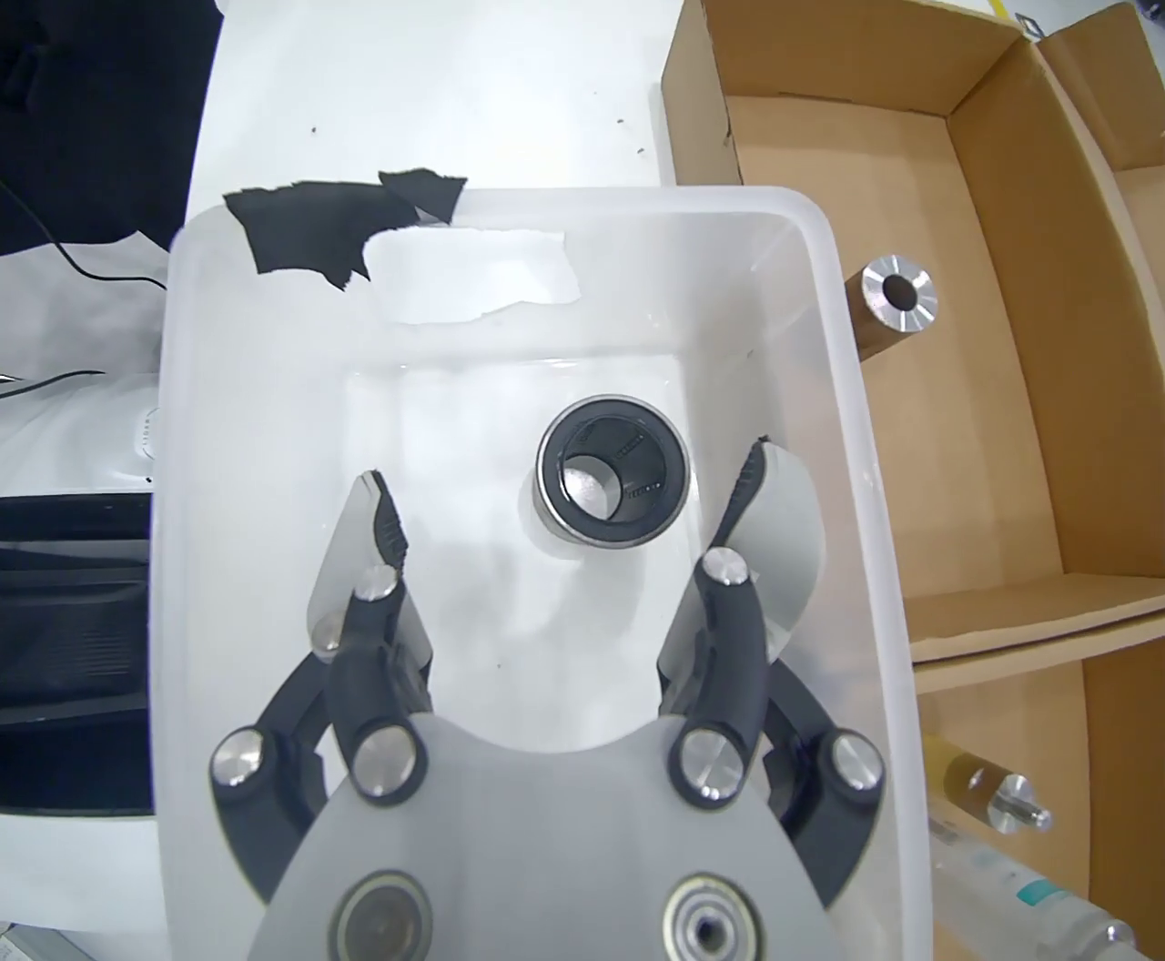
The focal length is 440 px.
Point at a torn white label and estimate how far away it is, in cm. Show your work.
Pixel: (473, 271)
Edge pixels: (371, 281), (571, 264)
Span in pixels = sqrt((571 - 371)**2 + (281 - 264)**2) = 201 px
Physical span ~ 6.9 cm
Distance from the camera = focal length * physical span / span in pixels = 440 * 6.9 / 201 = 15.1 cm
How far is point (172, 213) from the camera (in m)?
0.36
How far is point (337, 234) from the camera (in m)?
0.13
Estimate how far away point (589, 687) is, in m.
0.20
